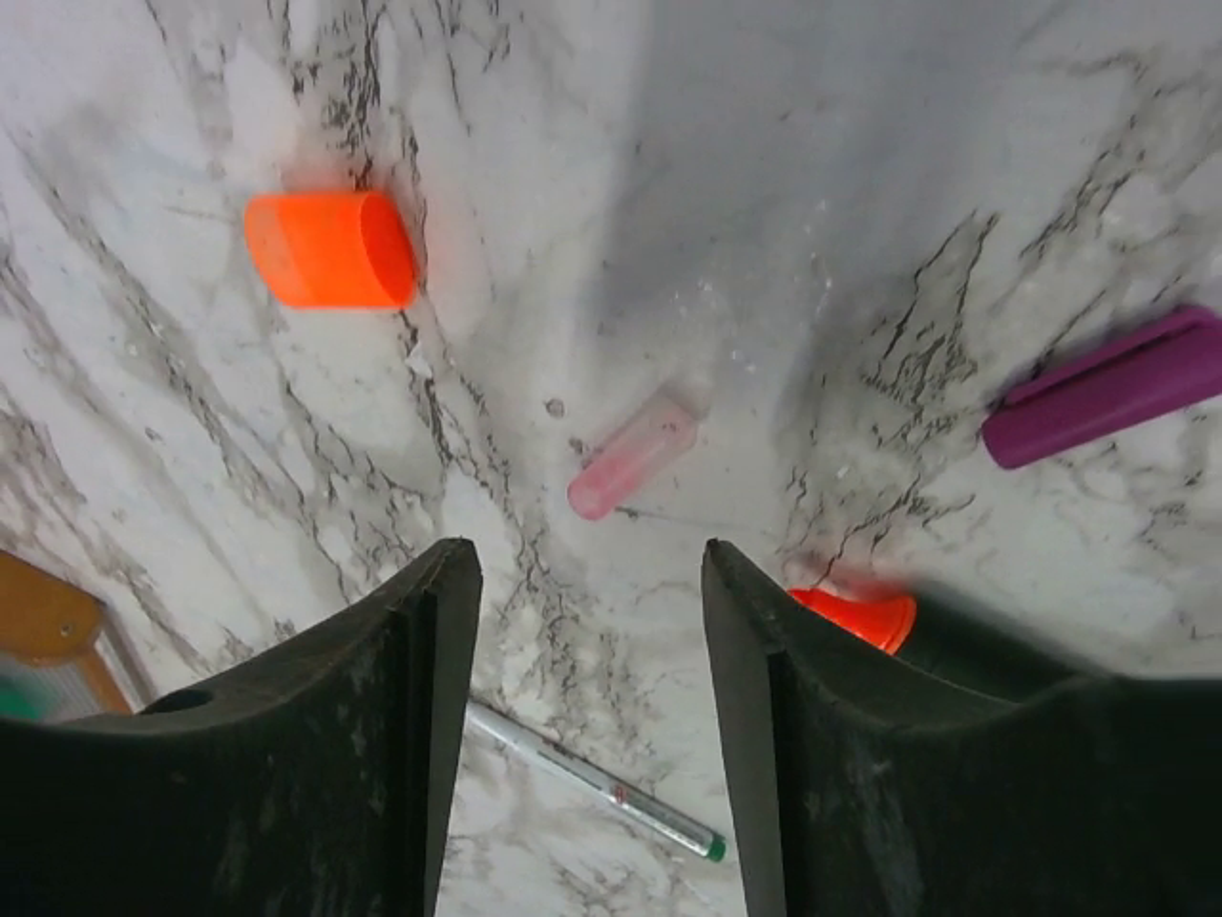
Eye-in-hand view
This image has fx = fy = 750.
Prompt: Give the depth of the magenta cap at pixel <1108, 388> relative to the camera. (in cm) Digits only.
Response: 12.4

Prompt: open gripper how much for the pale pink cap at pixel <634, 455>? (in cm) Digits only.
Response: 1.6

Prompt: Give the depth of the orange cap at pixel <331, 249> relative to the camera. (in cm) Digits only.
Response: 15.4

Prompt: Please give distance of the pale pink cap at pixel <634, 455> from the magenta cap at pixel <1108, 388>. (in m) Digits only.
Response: 0.099

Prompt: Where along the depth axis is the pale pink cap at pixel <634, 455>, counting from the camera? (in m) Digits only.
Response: 0.184

